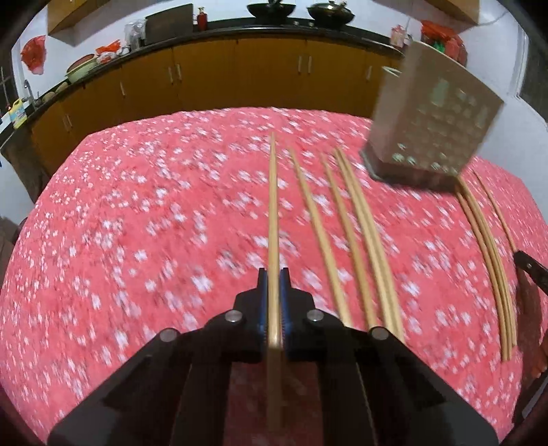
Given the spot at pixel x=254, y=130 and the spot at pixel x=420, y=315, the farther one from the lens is the spot at pixel x=254, y=130.
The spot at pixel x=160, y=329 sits 104 mm from the camera.
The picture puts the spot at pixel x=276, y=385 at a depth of 83 mm.
